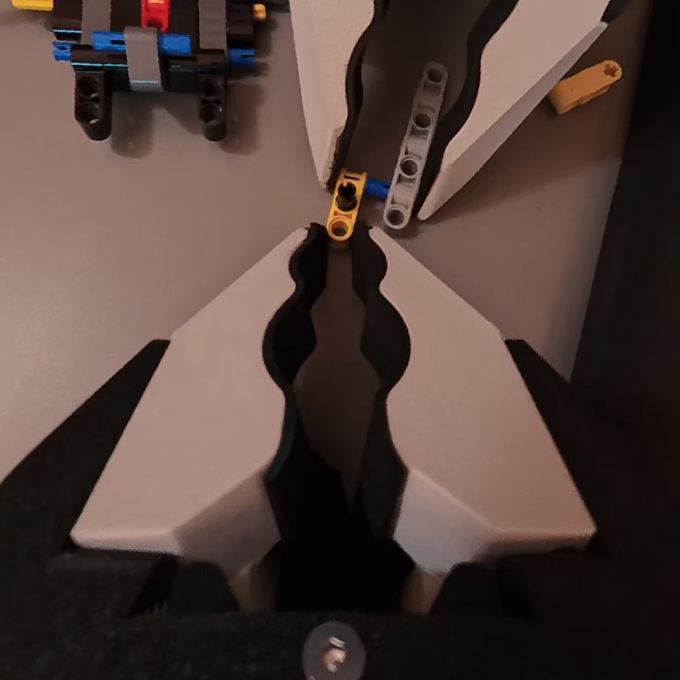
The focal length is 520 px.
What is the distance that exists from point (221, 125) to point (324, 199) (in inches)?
1.41

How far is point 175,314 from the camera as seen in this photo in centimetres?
14.5

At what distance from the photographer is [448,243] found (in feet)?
0.51

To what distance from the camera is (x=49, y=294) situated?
143mm

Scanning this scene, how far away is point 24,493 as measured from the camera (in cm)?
7.1

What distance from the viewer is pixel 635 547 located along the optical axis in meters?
0.07

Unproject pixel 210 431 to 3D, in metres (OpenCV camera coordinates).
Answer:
(-0.019, 0.013, 0.080)

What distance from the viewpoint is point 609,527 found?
6.8cm

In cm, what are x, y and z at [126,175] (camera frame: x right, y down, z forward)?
(-6.2, -4.9, 14.8)

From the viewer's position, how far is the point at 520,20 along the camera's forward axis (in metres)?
0.11

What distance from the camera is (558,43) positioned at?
10.9cm

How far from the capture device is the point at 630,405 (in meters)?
0.13

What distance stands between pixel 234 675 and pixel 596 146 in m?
0.17

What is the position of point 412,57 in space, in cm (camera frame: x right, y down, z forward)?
(2.3, -9.2, 16.0)
